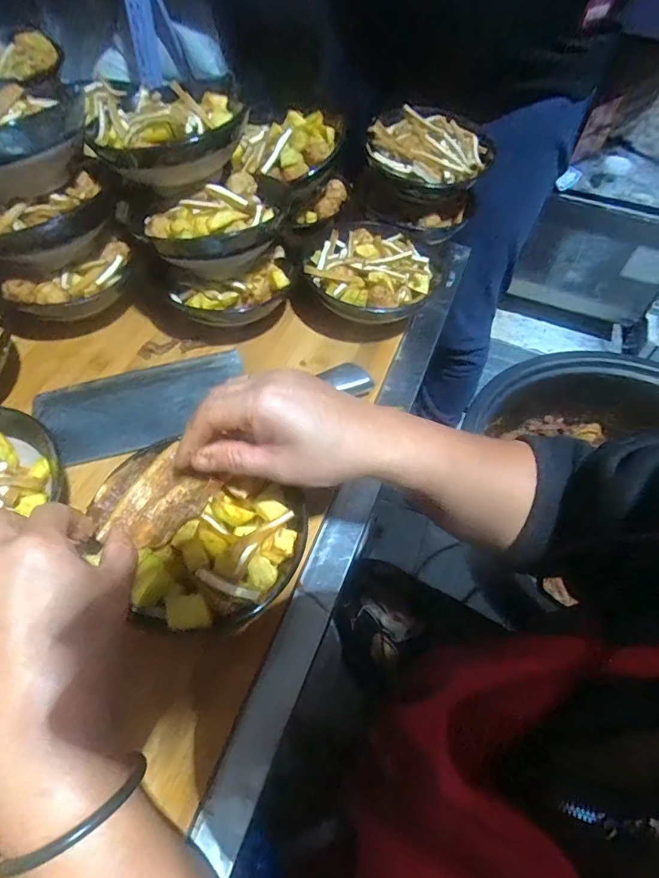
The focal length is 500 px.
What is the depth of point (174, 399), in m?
0.399
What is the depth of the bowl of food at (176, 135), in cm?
41.8
